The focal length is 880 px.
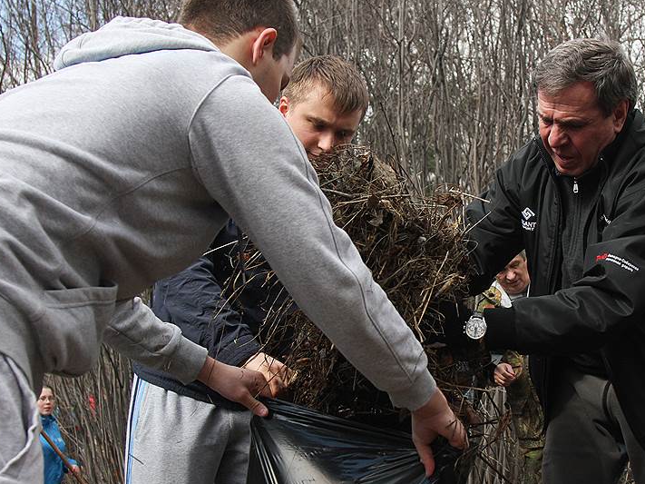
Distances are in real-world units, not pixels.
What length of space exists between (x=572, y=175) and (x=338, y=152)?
87cm

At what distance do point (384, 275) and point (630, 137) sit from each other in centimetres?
103

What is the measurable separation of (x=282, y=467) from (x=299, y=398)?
0.64 feet

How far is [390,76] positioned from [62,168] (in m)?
4.35

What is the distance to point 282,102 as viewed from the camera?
9.70ft

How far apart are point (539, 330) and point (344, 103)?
956 mm

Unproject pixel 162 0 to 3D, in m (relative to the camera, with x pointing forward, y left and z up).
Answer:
(5.91, 1.07, 1.62)

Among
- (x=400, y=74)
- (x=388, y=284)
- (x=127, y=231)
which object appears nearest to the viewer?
(x=127, y=231)

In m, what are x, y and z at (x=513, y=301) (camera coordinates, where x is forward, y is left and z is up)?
(2.49, -0.55, -0.17)

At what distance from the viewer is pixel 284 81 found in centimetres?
202

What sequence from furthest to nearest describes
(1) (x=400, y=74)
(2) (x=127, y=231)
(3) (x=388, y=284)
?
(1) (x=400, y=74) > (3) (x=388, y=284) > (2) (x=127, y=231)

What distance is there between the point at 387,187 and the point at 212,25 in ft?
2.06

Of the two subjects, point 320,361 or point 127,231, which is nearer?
point 127,231

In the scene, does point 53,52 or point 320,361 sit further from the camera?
point 53,52

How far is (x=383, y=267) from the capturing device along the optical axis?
7.26 ft

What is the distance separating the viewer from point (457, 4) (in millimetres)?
5697

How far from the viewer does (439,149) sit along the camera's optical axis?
5449 mm

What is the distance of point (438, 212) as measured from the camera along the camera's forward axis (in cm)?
236

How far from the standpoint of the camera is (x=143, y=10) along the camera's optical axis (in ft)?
19.3

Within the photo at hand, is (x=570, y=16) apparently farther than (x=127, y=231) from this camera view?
Yes

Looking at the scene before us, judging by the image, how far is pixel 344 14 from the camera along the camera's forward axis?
5.69 meters

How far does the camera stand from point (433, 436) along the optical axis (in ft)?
6.91

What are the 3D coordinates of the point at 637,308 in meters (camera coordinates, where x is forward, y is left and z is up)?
(2.39, -0.87, -0.18)
